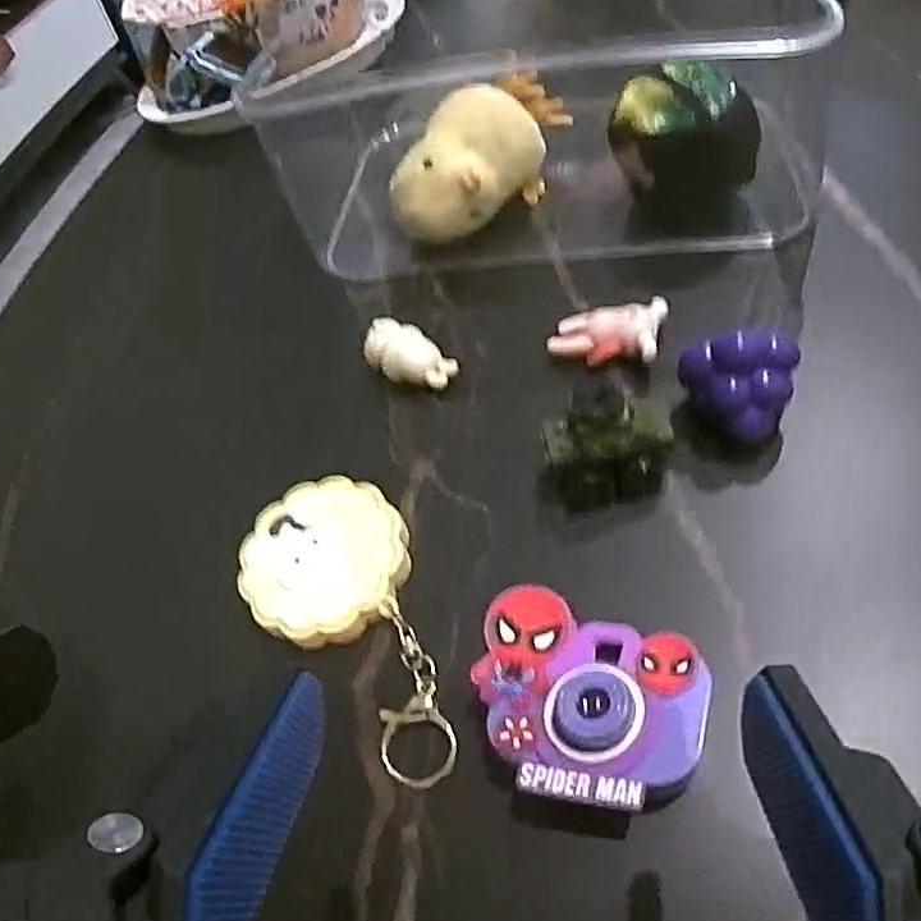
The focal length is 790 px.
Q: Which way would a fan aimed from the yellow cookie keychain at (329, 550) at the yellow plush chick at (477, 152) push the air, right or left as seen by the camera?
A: right
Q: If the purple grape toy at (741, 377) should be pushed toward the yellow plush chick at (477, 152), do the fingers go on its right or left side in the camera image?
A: right
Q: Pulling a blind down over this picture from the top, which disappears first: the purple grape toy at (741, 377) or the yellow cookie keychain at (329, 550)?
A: the purple grape toy
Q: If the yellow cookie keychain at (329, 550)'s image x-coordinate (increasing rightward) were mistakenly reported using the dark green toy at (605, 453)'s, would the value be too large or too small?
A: too large
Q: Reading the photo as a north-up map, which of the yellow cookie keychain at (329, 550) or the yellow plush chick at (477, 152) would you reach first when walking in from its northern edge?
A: the yellow plush chick
